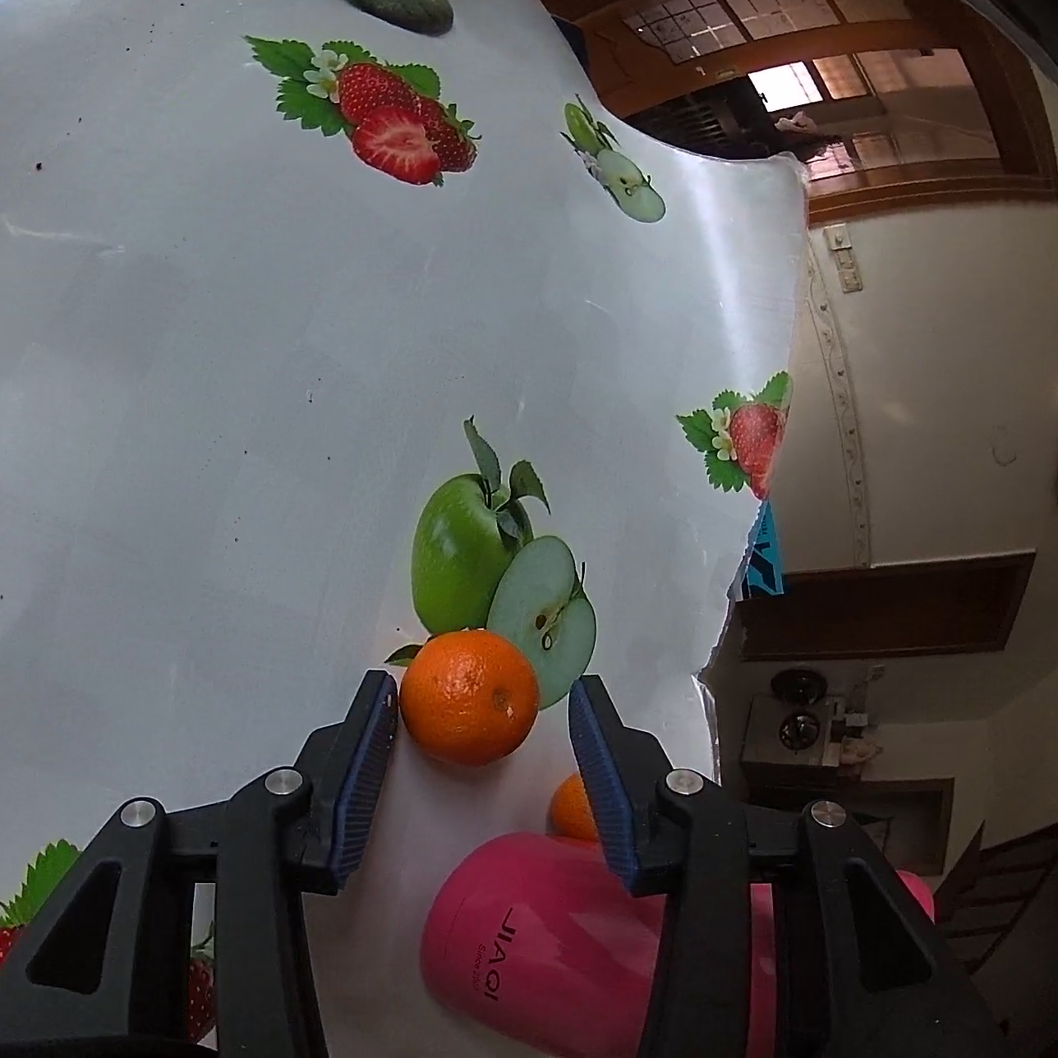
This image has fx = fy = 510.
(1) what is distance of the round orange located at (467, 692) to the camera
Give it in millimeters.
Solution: 113 millimeters
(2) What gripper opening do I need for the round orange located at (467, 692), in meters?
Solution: 0.034 meters
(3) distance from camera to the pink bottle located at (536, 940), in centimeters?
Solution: 9.6 centimeters
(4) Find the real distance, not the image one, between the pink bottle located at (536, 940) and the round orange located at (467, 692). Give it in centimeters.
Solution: 6.6 centimeters
